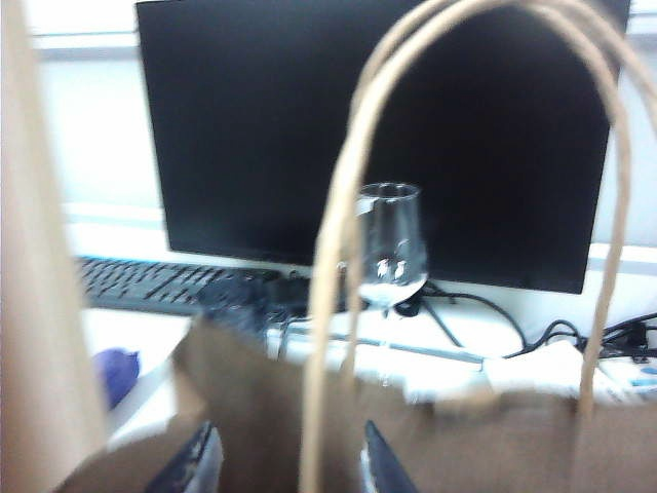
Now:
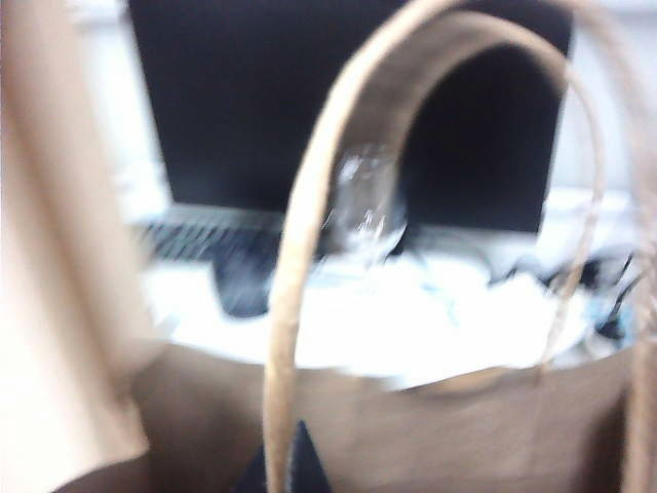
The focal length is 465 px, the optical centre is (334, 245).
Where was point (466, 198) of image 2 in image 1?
[494, 249]
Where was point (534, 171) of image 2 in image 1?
[573, 220]
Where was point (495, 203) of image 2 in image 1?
[528, 256]
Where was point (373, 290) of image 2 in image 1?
[386, 352]
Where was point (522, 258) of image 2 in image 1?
[555, 325]
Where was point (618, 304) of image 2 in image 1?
out of view
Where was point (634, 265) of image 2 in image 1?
out of view
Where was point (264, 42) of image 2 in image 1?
[276, 75]
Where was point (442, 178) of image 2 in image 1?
[468, 225]
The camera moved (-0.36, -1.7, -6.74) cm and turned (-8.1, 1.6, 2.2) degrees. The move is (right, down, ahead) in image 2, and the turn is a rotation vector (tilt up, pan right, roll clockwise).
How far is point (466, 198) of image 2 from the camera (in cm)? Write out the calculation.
Same point in image 1: (494, 249)
Lens distortion: small
With the camera's turn undone = (494, 249) rotated by (8.1, -1.6, -2.2) degrees = (480, 177)
Parallax in y = 177 − 198 = -21 px
Pixels from centre = 177 − 245 = -68 px
Depth = (focal length × move down − pixels from centre × move ahead) ÷ parallax = (465 × (-1.7) − (-68) × (-6.74)) ÷ (-21) = (-790.5 − 458.32) ÷ (-21) = -1248.82 ÷ (-21) = 59.5 cm
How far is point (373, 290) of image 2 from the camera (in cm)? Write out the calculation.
Same point in image 1: (386, 352)
Lens distortion: small
With the camera's turn undone = (386, 352) rotated by (8.1, -1.6, -2.2) degrees = (375, 283)
Parallax in y = 283 − 290 = -7 px, too small to triangulate
Depth ≈ 66.0 cm
